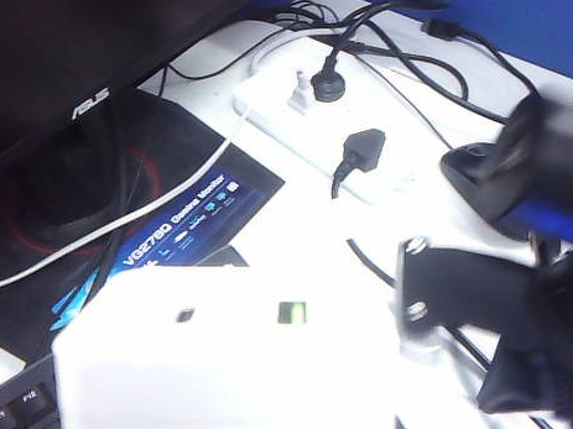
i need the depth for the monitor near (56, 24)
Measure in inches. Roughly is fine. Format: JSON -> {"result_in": 12}
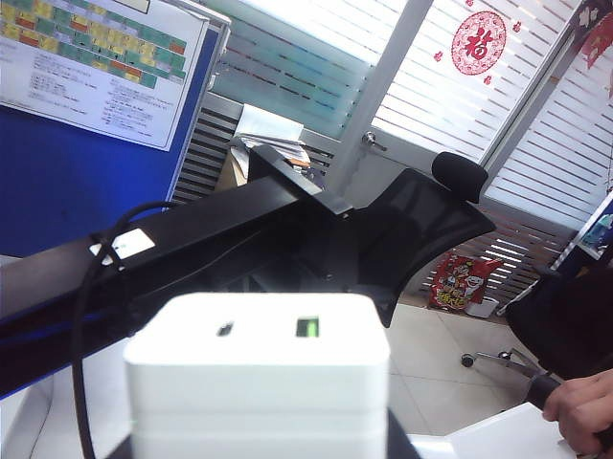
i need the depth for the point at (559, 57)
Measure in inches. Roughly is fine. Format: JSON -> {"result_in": 81}
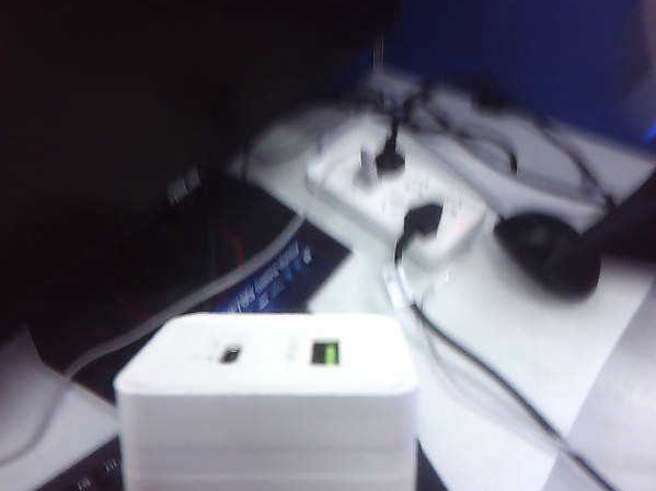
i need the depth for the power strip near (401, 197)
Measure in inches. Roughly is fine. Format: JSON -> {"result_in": 20}
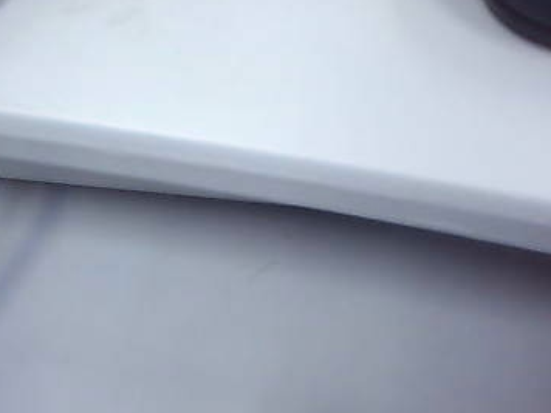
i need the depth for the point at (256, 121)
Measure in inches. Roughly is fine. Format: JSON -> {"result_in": 6}
